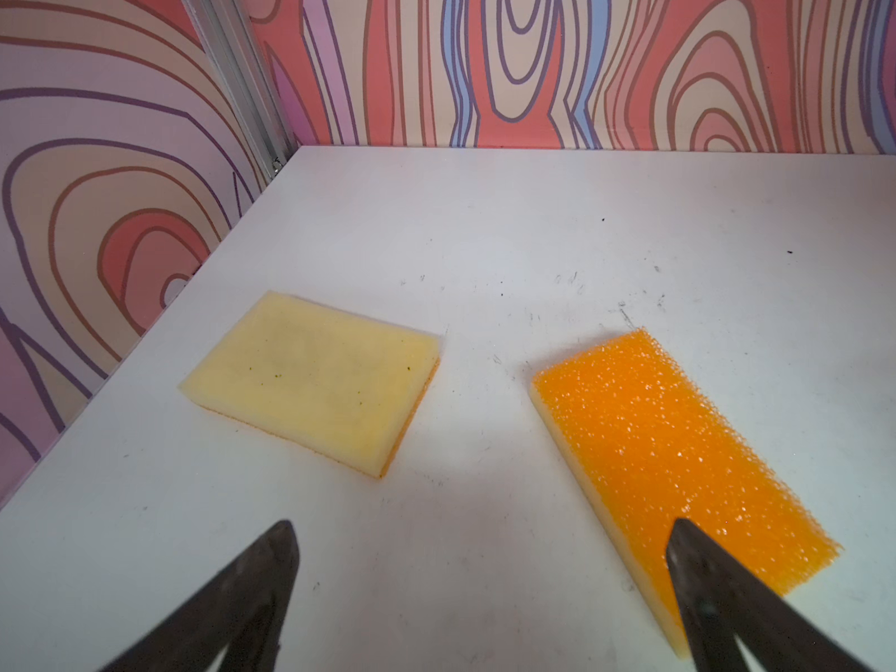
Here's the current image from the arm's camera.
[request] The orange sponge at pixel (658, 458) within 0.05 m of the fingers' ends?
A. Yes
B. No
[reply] B.
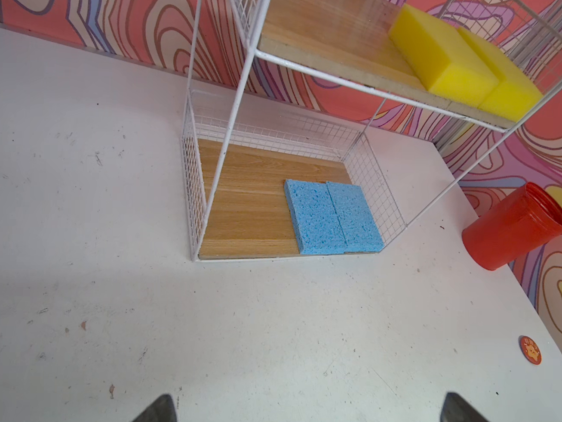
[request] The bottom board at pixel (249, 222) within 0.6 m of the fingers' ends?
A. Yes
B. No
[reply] A.
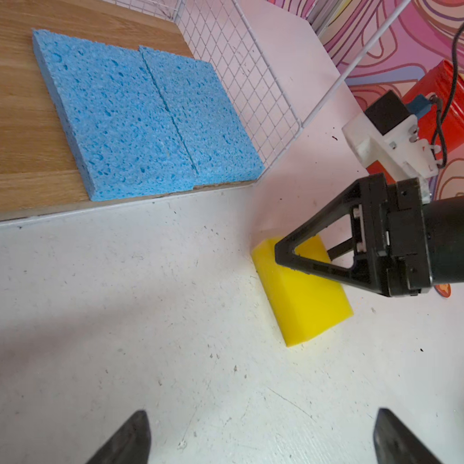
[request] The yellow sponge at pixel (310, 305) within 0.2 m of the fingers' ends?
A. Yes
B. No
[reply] A.
